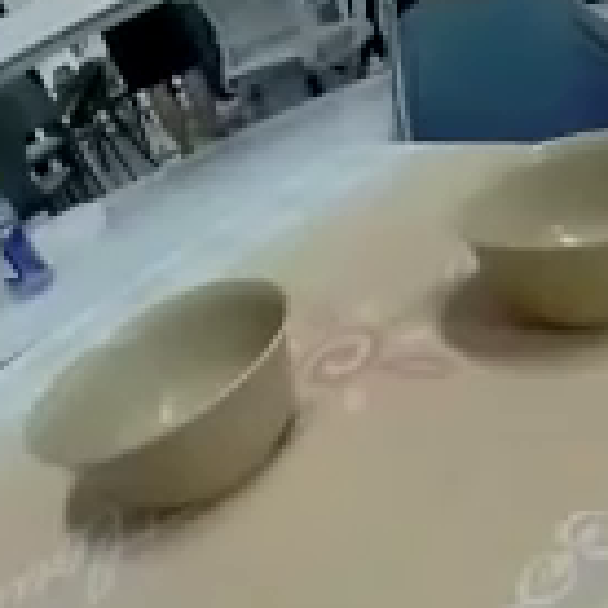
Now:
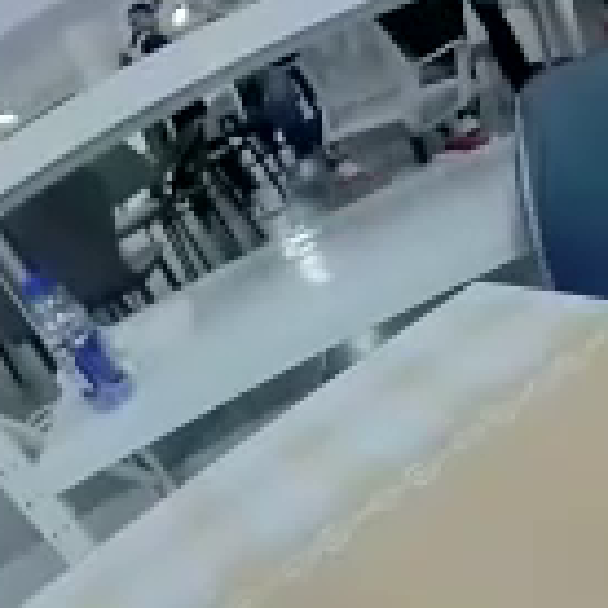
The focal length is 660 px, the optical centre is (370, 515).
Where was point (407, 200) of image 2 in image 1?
[300, 121]
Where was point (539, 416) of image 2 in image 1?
[378, 205]
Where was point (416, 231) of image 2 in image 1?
[306, 143]
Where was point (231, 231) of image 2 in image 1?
[133, 159]
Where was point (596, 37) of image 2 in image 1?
out of view
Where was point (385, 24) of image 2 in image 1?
out of view
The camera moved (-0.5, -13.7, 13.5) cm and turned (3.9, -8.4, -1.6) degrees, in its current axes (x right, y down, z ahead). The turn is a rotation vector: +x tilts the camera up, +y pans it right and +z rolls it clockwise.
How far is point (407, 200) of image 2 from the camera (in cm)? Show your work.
Same point in image 1: (300, 121)
Lens distortion: too large to triangulate
Depth ≈ 121.3 cm
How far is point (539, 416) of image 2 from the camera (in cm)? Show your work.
Same point in image 1: (378, 205)
Lens distortion: too large to triangulate
Depth ≈ 30.9 cm
